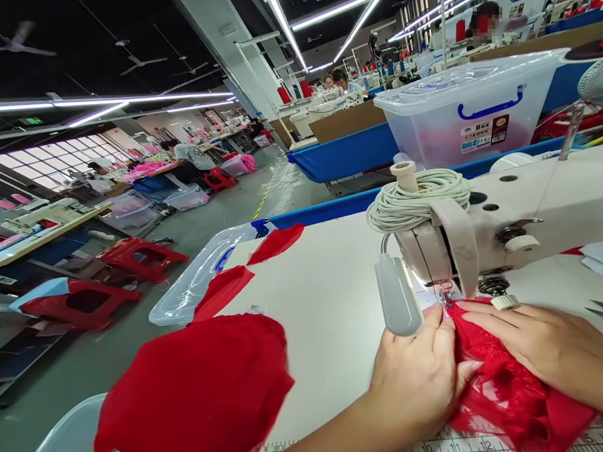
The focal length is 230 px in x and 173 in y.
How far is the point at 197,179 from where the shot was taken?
5796 millimetres

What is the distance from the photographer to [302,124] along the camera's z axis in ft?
6.053

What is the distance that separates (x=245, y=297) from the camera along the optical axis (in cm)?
47.8

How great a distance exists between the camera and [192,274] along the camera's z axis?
0.928 m

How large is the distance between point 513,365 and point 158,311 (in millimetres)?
940

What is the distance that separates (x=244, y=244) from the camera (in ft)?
2.199

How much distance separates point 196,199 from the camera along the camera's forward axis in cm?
545.2

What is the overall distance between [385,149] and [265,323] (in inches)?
69.60

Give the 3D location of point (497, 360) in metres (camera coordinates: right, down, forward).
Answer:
(0.183, 0.170, 0.169)

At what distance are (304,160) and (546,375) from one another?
1.668 meters

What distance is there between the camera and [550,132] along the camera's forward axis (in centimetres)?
117.9

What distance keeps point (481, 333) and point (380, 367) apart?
126 mm

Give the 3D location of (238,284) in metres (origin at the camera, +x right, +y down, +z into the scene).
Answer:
(-0.129, 0.167, 0.525)

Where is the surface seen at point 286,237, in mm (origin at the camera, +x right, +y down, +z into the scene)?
(-35, 39, 616)

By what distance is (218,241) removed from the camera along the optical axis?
111.5 centimetres

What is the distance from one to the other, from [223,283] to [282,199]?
306.5cm

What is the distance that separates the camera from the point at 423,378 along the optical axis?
183 mm
